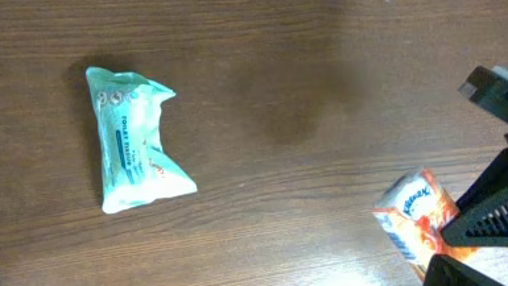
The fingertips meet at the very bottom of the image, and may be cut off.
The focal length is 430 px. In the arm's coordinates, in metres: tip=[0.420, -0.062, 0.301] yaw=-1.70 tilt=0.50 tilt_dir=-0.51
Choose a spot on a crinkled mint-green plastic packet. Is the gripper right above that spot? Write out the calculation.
Crinkled mint-green plastic packet: pixel (144, 177)
Going straight down, the gripper lands at: (149, 171)
Error right in the picture ≈ -0.003 m
Error up in the picture ≈ -0.004 m
Picture right, in the arm's axes = (cos(yaw), sin(yaw)) = (cos(-1.70), sin(-1.70)) = (-0.129, -0.992)
Picture up, in the arm's axes = (-sin(yaw), cos(yaw)) = (0.992, -0.129)
Move = error right × picture right + error up × picture up = -0.003 × (-0.129, -0.992) + (-0.004) × (0.992, -0.129) = (-0.004, 0.003) m
New position = tip + move = (0.420, -0.062) + (-0.004, 0.003) = (0.416, -0.059) m
Distance to move = √((-0.004)² + 0.003²) = 0.005 m
Lined up (within 0.02 m)? 0.005 < 0.02, so yes
